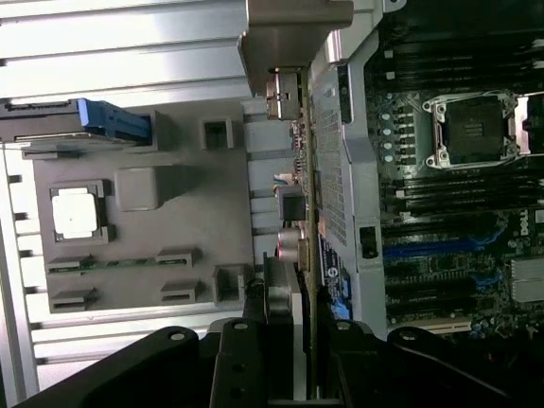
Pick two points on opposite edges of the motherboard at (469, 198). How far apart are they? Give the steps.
Real size ≈ 30.3 cm
Edge pixels: (469, 38), (469, 336)
Apparent size = 336 − 38 = 298 px
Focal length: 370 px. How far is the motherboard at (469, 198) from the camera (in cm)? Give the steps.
Distance from the camera = focal length × real size ÷ apparent size = 370 × 30.3 ÷ 298 = 37.6 cm
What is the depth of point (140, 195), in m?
0.243
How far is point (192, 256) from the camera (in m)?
0.369
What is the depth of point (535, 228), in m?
0.382
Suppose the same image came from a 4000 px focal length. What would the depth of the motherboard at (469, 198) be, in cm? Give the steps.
Distance from the camera = focal length × real size ÷ apparent size = 4000 × 30.3 ÷ 298 = 406.7 cm
